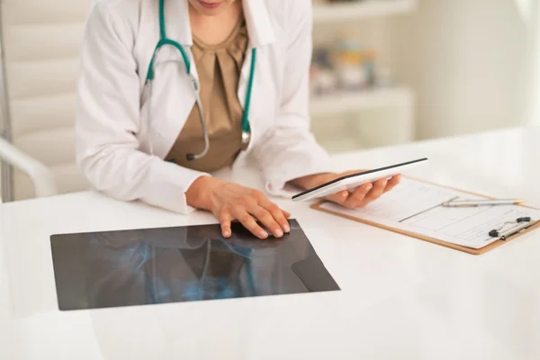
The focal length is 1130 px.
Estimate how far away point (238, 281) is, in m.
1.68
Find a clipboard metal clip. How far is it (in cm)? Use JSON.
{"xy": [514, 229], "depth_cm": 183.2}
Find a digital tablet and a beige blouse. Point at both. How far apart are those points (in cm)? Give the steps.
Digital tablet: pixel (355, 181), depth: about 182.5 cm
Beige blouse: pixel (214, 105), depth: about 212.8 cm
Gap in the image plane: about 28.1 cm
Depth gap = 212.8 - 182.5 = 30.3 cm
Straight-line distance = sqrt(gap in the image plane^2 + depth gap^2) = sqrt(28.1^2 + 30.3^2) = 41.3 cm
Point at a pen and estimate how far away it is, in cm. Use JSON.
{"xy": [481, 202], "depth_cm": 194.5}
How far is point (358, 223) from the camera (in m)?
1.90
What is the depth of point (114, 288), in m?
1.66
